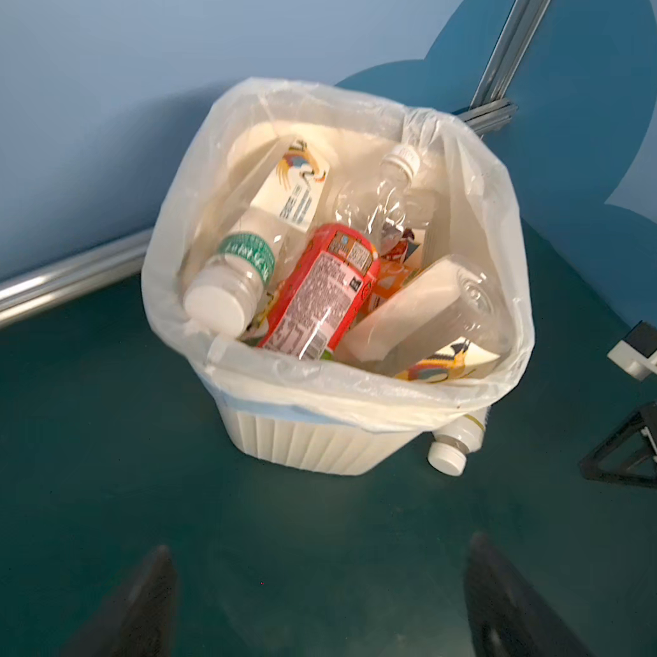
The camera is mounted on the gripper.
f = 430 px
To line the gripper up with the white bag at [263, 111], it should move 45 millimetres to the left and 55 millimetres up.
